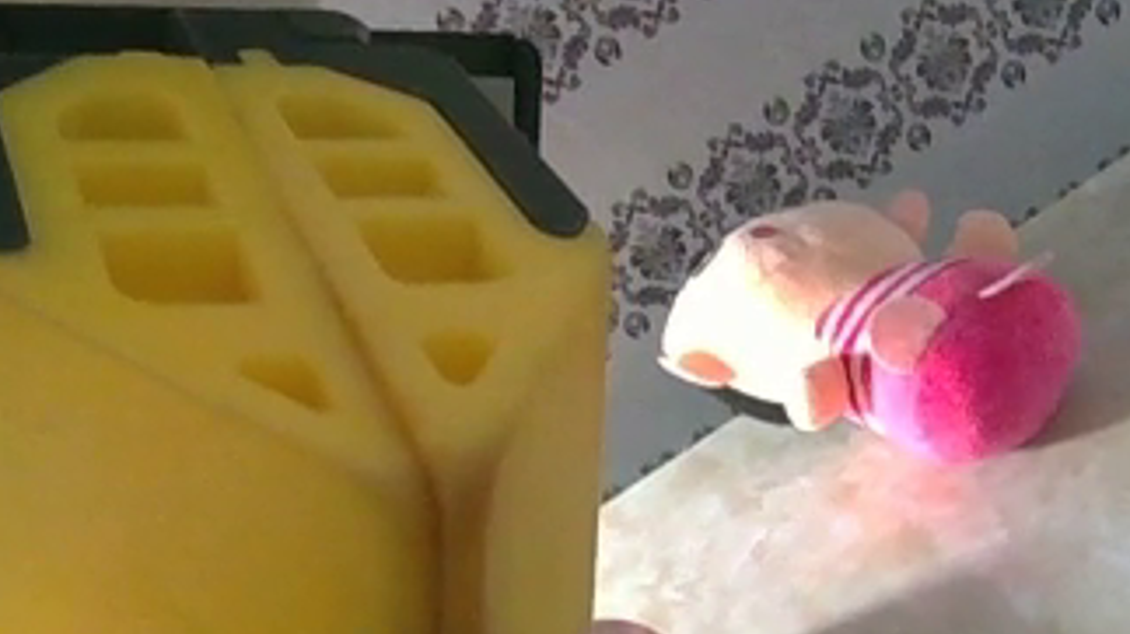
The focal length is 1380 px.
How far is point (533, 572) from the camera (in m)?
0.090
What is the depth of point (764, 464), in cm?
63.1
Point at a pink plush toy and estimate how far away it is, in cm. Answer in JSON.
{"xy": [820, 309], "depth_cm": 56.8}
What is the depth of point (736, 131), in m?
0.710
